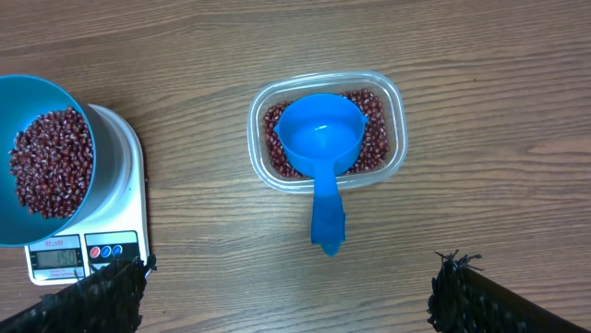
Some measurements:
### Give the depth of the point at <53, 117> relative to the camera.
0.345m.

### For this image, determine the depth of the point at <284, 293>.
0.371m.

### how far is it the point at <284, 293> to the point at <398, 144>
0.225m.

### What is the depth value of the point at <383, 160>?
0.319m.

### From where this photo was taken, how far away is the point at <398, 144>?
0.305m.

